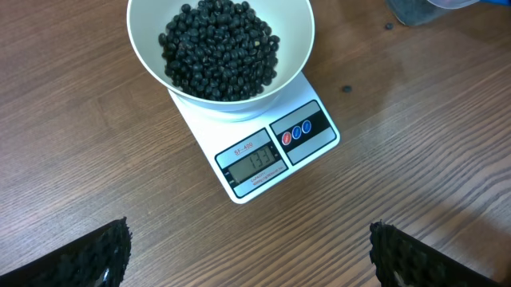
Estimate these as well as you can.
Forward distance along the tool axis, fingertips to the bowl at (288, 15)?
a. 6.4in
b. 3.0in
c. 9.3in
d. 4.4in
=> c. 9.3in
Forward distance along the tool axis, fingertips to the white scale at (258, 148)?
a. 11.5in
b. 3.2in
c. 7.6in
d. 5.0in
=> c. 7.6in
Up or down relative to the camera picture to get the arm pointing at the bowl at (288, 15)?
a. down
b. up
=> b. up
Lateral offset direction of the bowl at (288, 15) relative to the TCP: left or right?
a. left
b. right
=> b. right
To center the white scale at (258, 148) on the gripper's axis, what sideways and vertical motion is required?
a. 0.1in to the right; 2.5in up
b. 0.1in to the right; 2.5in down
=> b. 0.1in to the right; 2.5in down
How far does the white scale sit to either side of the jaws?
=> 0.1in to the right
